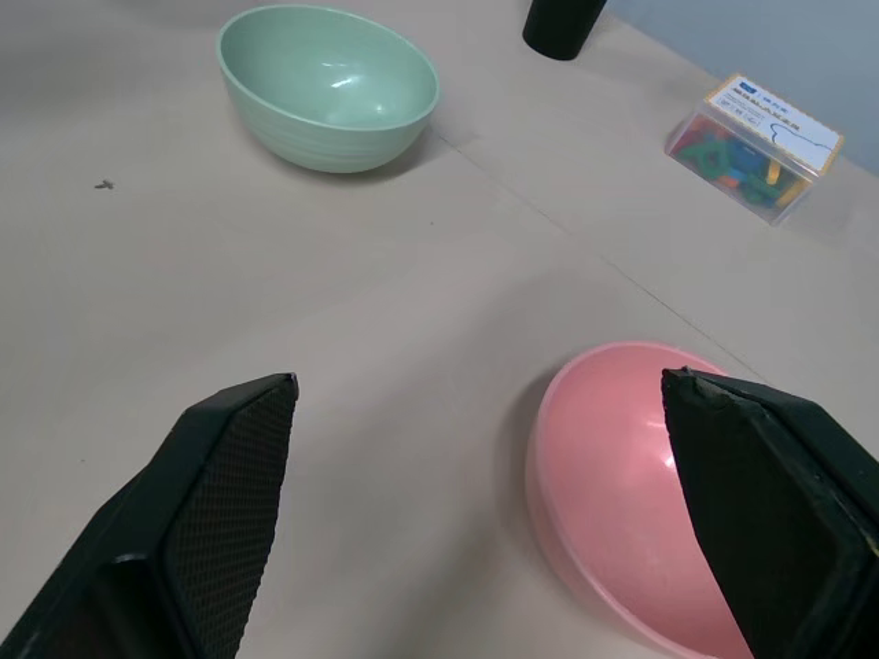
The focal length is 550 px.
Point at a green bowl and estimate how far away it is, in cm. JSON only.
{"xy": [337, 95], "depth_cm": 38.0}
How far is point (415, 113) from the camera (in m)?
0.358
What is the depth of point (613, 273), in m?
0.368
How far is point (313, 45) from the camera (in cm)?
36.2
